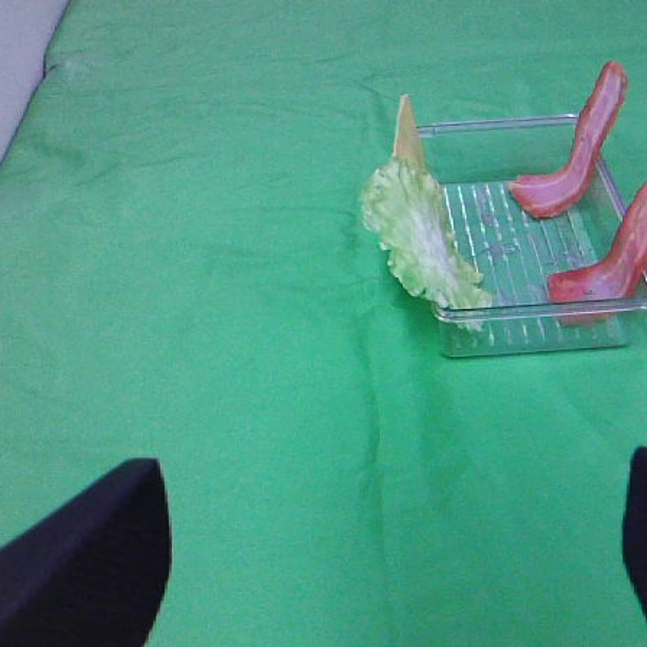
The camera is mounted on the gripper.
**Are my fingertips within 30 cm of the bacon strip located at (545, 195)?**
No

